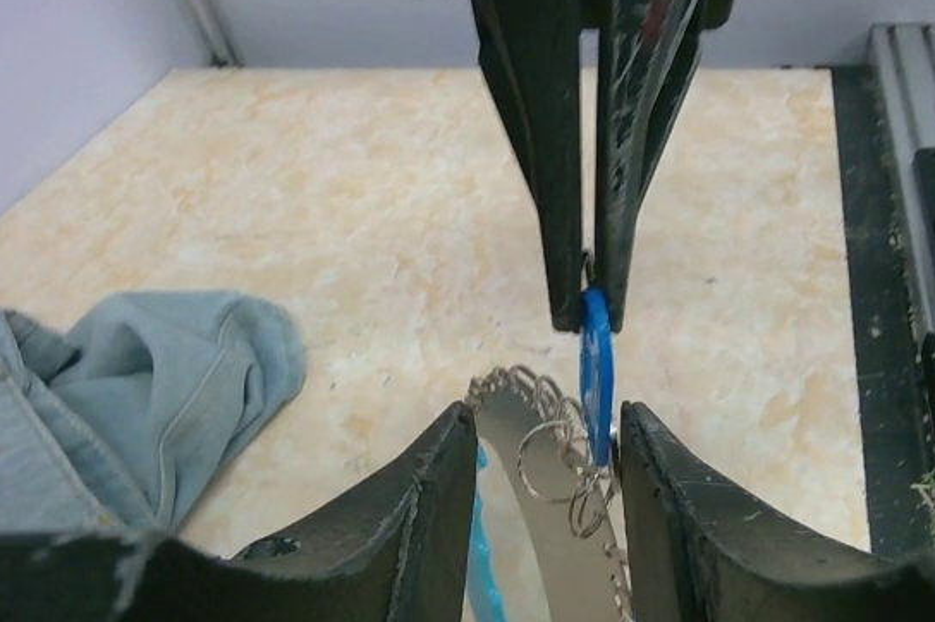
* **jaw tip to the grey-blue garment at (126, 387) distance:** 34.6 centimetres
